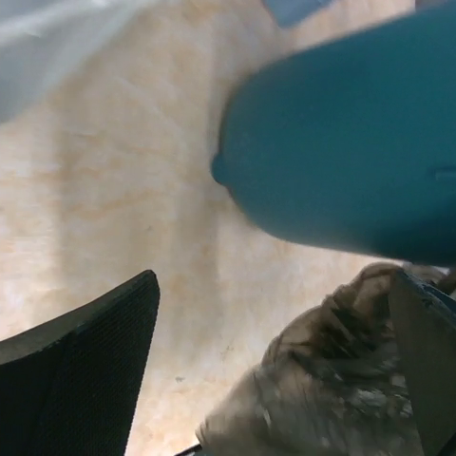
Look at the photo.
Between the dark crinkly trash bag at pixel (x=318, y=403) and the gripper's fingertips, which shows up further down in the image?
The dark crinkly trash bag at pixel (x=318, y=403)
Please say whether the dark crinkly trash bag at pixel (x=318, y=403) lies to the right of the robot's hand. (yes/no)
Yes
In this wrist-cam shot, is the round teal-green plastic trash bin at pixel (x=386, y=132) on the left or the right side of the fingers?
Right
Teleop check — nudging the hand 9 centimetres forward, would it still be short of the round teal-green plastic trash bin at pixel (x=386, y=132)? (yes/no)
Yes
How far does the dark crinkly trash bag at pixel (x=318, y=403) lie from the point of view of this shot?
26 centimetres
